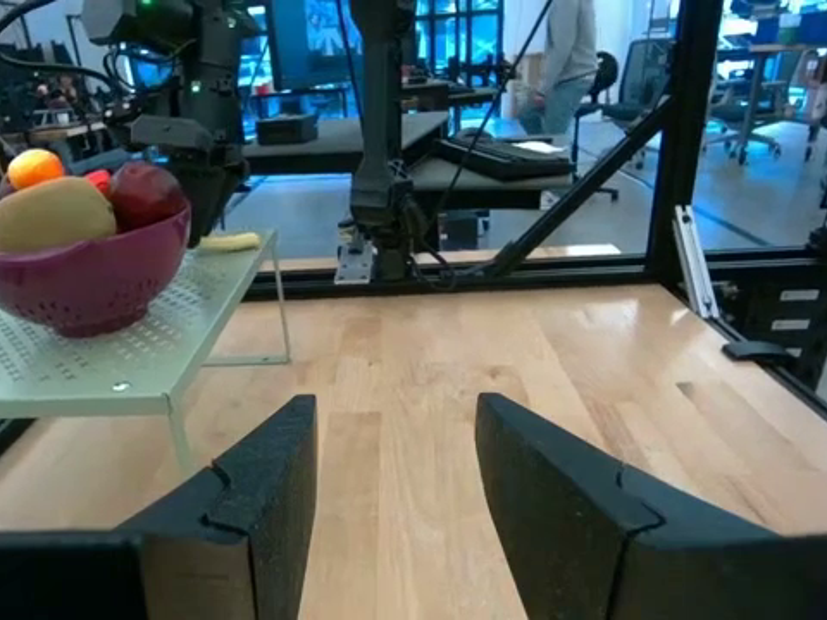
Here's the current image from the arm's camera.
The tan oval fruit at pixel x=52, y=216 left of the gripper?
Yes
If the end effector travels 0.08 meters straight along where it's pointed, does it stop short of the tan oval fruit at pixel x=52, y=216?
Yes
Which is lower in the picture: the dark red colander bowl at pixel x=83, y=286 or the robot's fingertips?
The robot's fingertips
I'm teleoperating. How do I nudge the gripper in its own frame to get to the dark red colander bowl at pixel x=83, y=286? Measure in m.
0.158 meters to the left, 0.037 meters down, 0.206 meters forward
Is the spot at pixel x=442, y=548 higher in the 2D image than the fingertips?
No
